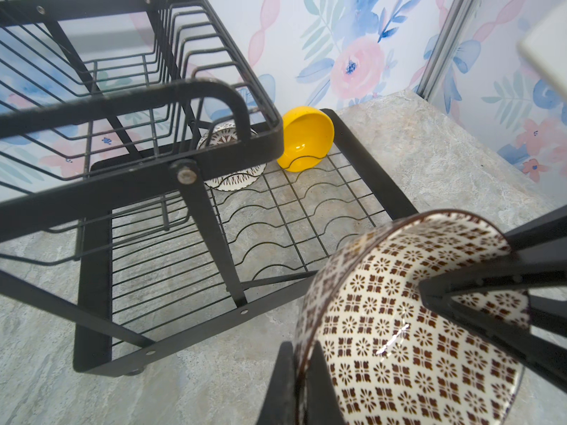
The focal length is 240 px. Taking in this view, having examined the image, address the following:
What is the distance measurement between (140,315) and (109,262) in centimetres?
7.7

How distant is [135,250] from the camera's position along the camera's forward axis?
368mm

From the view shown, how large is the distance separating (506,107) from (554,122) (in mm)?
88

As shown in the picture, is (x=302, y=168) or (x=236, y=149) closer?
(x=236, y=149)

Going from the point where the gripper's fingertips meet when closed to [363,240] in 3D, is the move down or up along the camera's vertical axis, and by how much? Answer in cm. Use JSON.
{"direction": "up", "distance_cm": 4.2}

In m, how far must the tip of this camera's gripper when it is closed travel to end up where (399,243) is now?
0.076

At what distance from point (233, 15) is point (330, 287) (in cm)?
43.7

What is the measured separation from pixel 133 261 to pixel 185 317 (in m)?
0.116

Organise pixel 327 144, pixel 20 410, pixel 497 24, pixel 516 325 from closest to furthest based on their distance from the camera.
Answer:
pixel 516 325, pixel 20 410, pixel 327 144, pixel 497 24

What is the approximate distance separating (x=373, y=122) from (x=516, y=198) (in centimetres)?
30.9

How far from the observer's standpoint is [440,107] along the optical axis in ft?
2.070

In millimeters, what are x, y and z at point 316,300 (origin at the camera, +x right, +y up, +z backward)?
(12, -30, -84)

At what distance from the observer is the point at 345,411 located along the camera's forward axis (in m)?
0.116

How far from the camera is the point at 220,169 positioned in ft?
0.396

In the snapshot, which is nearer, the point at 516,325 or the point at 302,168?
the point at 516,325

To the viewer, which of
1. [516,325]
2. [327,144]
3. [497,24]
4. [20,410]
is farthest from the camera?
[497,24]

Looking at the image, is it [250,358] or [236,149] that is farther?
[250,358]

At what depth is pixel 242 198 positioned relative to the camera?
41.7 cm

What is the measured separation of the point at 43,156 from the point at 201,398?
0.421 meters

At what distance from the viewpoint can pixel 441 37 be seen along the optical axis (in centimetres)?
54.9

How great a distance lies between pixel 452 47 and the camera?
0.552 m

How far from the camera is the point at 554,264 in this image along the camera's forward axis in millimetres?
82

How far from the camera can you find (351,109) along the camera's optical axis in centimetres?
57.7

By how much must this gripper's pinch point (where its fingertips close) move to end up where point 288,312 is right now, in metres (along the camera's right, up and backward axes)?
(0.003, -0.072, -0.222)

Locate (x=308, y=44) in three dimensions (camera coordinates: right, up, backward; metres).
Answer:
(0.047, 0.294, -0.451)

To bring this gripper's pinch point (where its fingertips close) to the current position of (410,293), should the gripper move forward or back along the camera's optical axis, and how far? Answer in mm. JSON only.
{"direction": "forward", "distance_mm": 44}

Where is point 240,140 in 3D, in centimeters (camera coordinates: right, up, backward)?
(-2.0, 3.2, -11.7)
